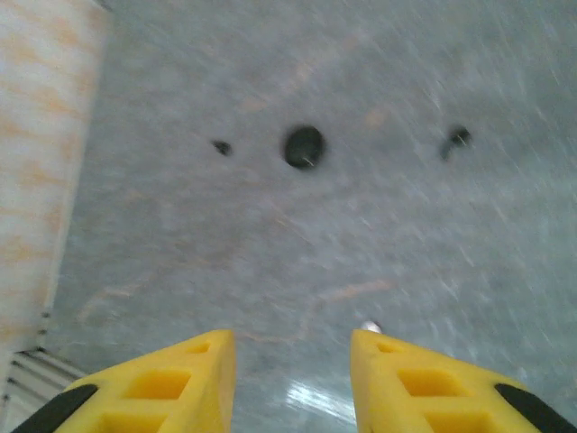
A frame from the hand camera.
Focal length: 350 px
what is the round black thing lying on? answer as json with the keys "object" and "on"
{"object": "round black thing", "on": "grey marbled surface"}

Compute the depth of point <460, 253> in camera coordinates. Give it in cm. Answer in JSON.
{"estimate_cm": 30.6}

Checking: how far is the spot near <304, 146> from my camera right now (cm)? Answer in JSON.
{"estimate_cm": 38.0}

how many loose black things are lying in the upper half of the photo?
there are three loose black things.

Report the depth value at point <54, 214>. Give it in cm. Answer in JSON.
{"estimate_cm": 68.6}

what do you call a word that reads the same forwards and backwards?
a palindrome

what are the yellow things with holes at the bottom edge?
gripper fingers

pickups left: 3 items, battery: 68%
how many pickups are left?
3 items

